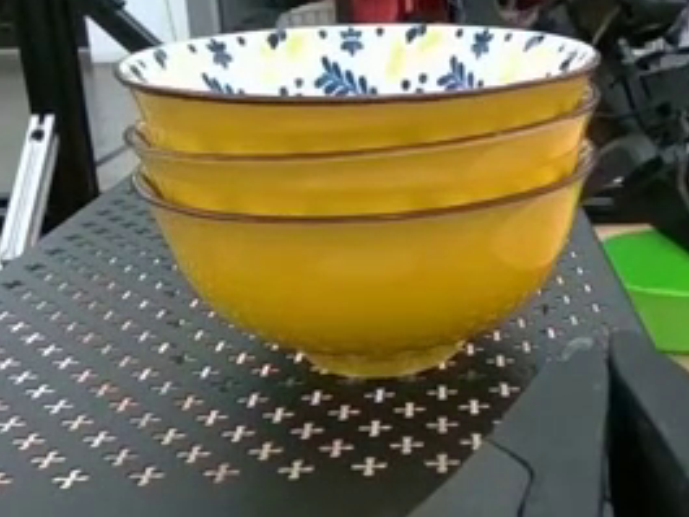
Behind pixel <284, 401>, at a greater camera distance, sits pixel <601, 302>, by forty-one millimetres.
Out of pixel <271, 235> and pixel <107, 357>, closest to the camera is pixel <271, 235>.
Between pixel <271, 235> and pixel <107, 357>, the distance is ninety-four millimetres.
